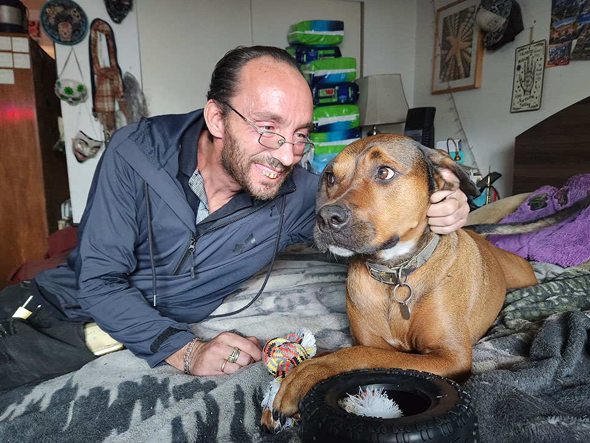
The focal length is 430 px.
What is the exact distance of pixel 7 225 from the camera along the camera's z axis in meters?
4.35

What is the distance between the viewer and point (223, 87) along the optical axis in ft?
6.43

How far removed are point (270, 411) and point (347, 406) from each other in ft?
0.97

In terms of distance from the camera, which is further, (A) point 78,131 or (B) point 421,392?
(A) point 78,131

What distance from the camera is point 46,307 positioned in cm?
197

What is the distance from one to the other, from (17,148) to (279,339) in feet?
13.4

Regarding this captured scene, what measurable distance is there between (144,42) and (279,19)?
1814 millimetres

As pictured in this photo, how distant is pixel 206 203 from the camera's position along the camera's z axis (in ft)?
6.62

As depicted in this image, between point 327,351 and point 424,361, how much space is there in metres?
0.41

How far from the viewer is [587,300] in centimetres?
193

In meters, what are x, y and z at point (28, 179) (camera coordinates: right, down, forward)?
(-2.73, -0.43, 4.40)

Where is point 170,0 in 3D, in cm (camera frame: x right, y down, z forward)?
(-155, -273, 530)

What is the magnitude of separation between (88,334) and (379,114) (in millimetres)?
4436

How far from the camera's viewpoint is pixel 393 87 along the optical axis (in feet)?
17.6

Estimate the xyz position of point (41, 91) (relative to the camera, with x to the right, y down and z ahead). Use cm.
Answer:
(-271, -139, 457)

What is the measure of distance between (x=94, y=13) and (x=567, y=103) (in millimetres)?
5098

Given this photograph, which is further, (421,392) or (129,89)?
(129,89)

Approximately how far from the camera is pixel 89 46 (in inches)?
198

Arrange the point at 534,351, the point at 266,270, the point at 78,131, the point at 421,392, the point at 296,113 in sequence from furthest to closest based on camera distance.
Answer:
the point at 78,131 → the point at 266,270 → the point at 296,113 → the point at 534,351 → the point at 421,392

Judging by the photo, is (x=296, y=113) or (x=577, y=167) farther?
(x=577, y=167)

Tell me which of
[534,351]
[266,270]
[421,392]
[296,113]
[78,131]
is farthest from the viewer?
[78,131]

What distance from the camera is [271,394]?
1241mm

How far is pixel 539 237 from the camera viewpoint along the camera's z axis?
258 centimetres
